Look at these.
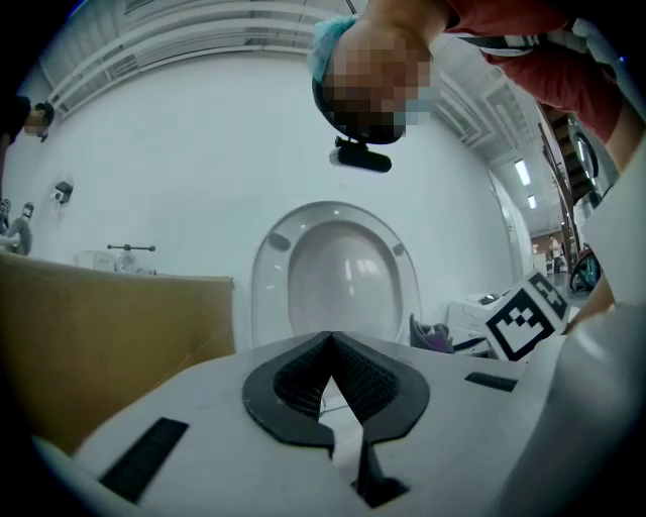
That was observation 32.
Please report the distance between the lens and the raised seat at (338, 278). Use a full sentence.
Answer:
The picture puts the raised seat at (338, 278) at a depth of 30.7 cm.
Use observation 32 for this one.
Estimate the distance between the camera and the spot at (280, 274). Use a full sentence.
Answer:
The camera is separated from the spot at (280, 274) by 25.5 cm.
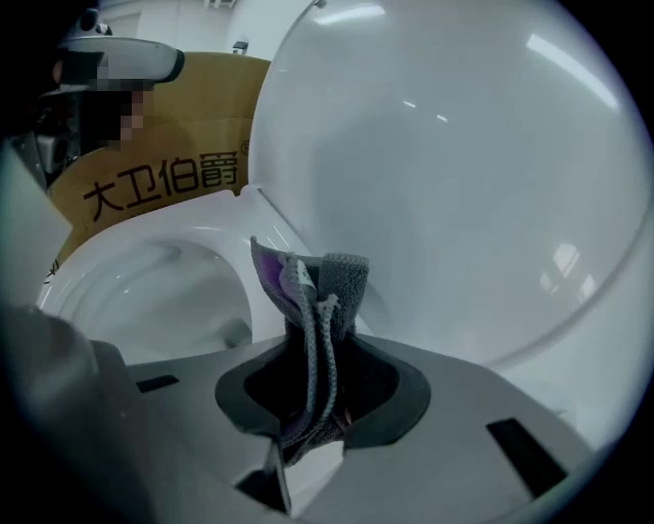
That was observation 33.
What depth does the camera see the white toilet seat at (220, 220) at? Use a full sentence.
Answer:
From the viewpoint of this photo, the white toilet seat at (220, 220) is 19.5 cm away.
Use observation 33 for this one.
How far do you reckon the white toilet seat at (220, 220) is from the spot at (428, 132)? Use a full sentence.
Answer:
The direct distance between the white toilet seat at (220, 220) and the spot at (428, 132) works out to 25.3 cm.
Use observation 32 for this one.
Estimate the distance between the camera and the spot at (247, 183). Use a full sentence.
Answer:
The distance from the camera to the spot at (247, 183) is 48.6 cm.
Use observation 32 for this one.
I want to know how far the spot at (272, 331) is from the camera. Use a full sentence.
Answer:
The depth at the spot at (272, 331) is 22.6 cm.
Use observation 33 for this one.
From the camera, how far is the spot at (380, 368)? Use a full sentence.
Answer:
From the lens, the spot at (380, 368) is about 6.6 cm away.
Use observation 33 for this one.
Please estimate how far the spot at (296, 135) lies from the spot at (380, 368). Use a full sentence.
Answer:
Measured point to point, the spot at (296, 135) and the spot at (380, 368) are 20.5 cm apart.
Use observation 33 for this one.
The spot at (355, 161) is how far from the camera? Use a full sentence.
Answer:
The spot at (355, 161) is at a depth of 10.7 cm.
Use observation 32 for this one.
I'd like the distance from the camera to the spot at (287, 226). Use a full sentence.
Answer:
From the lens, the spot at (287, 226) is about 28.4 cm away.
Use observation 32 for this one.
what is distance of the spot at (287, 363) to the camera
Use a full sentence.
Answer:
The distance between the camera and the spot at (287, 363) comes out to 6.5 cm.
